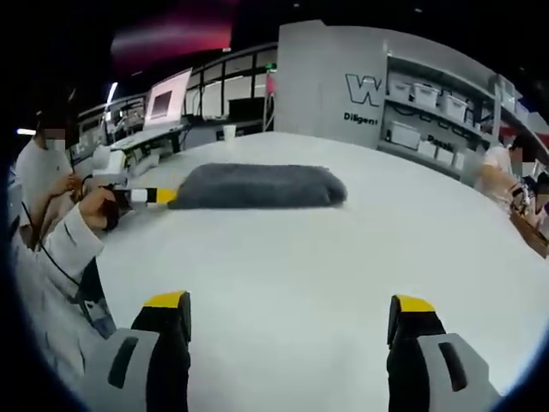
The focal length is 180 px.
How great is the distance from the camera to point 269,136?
1054 millimetres

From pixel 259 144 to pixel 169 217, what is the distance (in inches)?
24.57

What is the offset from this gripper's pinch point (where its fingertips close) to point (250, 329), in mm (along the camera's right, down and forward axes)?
(-42, 52, 15)

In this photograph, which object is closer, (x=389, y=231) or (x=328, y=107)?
(x=389, y=231)

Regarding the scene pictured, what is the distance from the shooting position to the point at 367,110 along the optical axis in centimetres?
211.1

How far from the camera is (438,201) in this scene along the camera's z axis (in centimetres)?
40.6

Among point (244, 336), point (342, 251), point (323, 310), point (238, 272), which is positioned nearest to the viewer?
point (244, 336)

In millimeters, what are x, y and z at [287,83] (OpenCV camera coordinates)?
(52, -2070, 2362)

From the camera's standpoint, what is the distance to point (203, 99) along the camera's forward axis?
4049mm

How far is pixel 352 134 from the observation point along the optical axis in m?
2.39

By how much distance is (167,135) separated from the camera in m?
0.52

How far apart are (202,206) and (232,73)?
15.184ft

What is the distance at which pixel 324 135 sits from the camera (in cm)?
259.7

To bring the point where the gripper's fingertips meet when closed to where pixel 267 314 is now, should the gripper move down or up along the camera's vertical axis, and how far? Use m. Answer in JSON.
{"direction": "down", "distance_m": 0.043}

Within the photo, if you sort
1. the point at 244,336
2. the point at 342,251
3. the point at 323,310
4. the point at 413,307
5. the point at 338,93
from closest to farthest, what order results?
the point at 413,307 < the point at 244,336 < the point at 323,310 < the point at 342,251 < the point at 338,93

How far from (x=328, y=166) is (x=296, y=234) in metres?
0.36

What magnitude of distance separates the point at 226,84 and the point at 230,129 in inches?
157.34

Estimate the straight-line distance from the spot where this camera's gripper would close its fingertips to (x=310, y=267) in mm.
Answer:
87

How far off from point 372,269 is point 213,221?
0.25 m

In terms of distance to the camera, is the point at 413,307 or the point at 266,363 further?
the point at 266,363

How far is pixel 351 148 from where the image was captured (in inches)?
33.83

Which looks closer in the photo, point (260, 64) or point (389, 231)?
point (389, 231)

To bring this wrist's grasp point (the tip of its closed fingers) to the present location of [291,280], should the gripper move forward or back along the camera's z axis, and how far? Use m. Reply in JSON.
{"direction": "forward", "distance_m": 0.067}

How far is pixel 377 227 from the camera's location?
0.29 metres

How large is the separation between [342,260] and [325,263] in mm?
24

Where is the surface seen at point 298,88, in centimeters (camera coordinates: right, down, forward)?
(22.6, -194.9, 235.2)

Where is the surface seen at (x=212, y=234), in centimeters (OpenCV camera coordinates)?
(-10.7, 3.1, 25.3)
